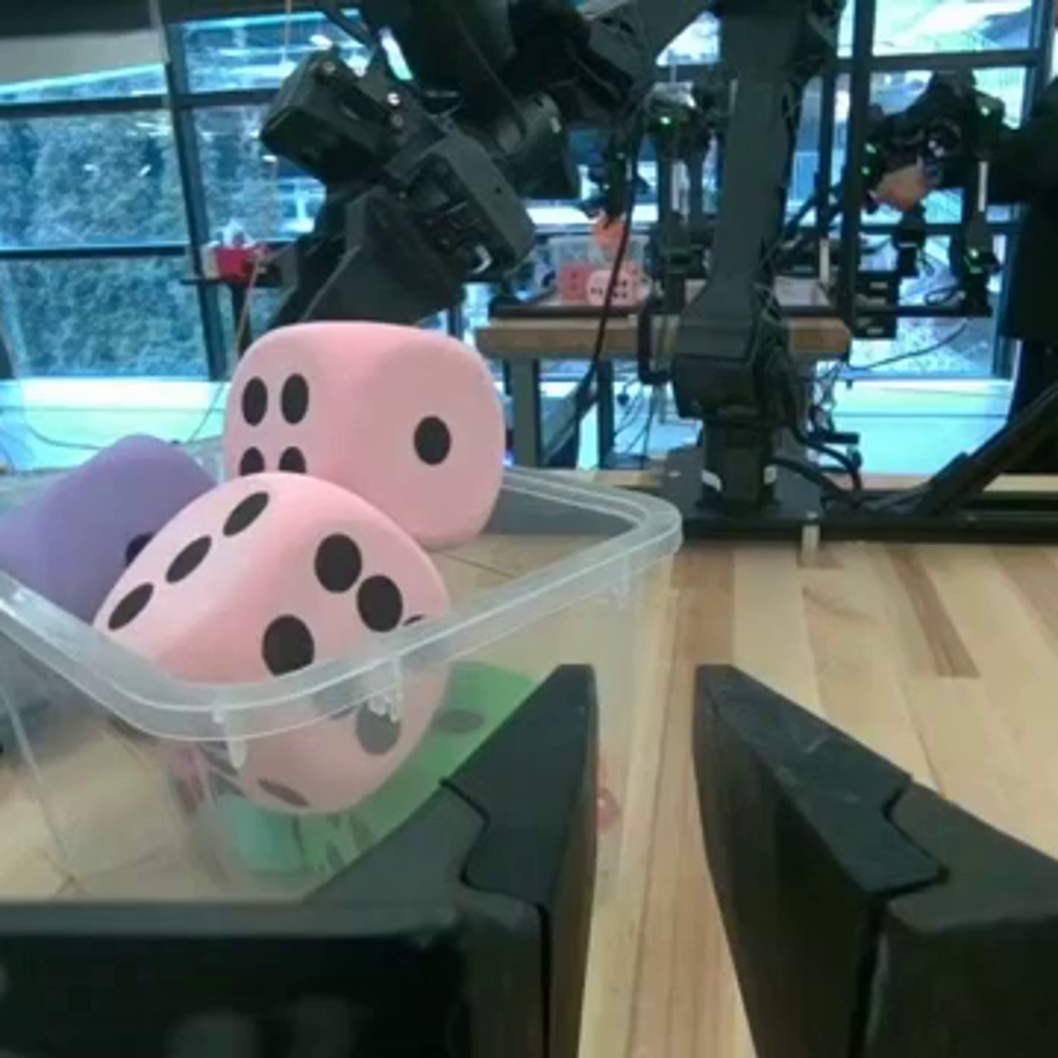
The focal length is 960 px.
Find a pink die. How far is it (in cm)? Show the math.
Location: (362, 398)
Edge pixels: (242, 366), (499, 466)
Size in pixels = sqrt((499 - 242)^2 + (466 - 366)^2) = 276 px
Physical size ≈ 9.9 cm
Distance = focal length * physical size / size in pixels = 960 * 9.9 / 276 = 34.4 cm
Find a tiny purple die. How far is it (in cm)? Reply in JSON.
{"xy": [69, 539], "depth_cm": 31.9}
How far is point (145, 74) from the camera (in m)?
4.579
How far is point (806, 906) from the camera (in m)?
0.071
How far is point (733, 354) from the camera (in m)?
0.674
